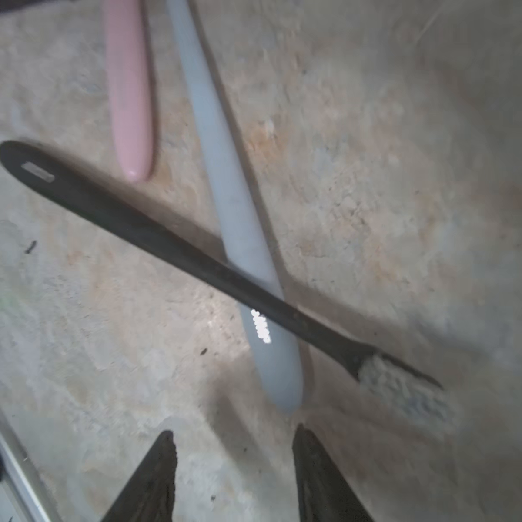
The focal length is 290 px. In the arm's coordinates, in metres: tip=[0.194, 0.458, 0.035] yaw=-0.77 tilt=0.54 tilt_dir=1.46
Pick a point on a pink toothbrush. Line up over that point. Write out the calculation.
Pink toothbrush: at (128, 78)
Going straight down, the gripper lands at: (249, 423)
Offset right in the picture: about -0.044 m
Offset up in the picture: about 0.116 m
Picture right, in the arm's axes = (cos(yaw), sin(yaw)) = (cos(-0.77), sin(-0.77)) = (0.718, -0.696)
Picture up, in the arm's axes = (-sin(yaw), cos(yaw)) = (0.696, 0.718)
Move = offset right * picture right + offset up * picture up = -0.044 * (0.718, -0.696) + 0.116 * (0.696, 0.718) = (0.049, 0.114) m
Goal = tip + move = (0.194, 0.458) + (0.049, 0.114) = (0.243, 0.572) m
Distance to move = sqrt(0.049^2 + 0.114^2) = 0.124 m
Lined up already (within 0.02 m)? 0.124 >= 0.02, so no
